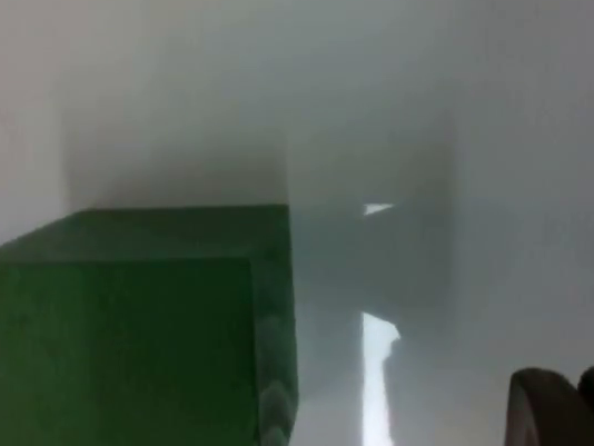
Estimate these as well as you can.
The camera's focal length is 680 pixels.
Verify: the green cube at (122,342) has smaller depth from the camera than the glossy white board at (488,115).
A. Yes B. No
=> A
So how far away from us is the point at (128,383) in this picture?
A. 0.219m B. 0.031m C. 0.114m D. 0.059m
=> C
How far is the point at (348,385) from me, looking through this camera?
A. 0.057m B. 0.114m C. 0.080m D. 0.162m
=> D
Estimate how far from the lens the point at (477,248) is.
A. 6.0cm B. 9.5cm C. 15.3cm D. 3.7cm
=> C
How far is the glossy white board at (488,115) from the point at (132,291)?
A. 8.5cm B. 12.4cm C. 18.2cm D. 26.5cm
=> A
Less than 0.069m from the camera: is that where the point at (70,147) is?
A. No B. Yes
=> A
